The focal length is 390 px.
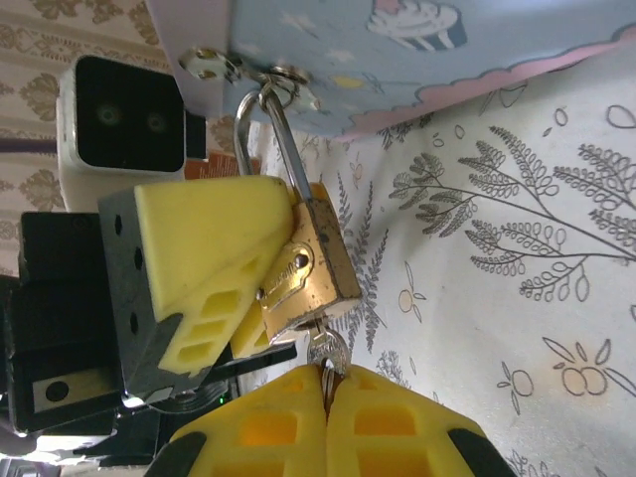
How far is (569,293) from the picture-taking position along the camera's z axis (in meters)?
0.078

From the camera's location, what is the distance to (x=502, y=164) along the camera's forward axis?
9.9cm

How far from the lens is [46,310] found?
11.9 centimetres

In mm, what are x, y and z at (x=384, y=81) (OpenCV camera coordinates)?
(17, -41, 103)

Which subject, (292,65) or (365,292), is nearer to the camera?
(292,65)

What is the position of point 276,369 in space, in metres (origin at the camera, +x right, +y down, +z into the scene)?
(-0.033, 0.098, 0.289)

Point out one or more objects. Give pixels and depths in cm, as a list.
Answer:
- pale blue rectangular tin [417, 51]: 8.3 cm
- metal hasp [280, 75]: 10.6 cm

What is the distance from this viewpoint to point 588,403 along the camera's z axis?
0.072m

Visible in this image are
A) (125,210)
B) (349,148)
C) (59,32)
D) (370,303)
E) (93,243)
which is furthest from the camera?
(59,32)

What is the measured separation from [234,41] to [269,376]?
0.877 feet

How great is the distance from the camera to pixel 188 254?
8.8 cm

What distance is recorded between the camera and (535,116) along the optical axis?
90 millimetres

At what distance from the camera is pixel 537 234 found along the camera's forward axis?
8.7cm

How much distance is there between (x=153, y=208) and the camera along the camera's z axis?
9.2cm

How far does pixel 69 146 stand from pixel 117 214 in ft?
0.186

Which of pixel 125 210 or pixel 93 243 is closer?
pixel 125 210

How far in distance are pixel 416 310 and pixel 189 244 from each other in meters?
0.077

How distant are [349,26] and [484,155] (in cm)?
5.2
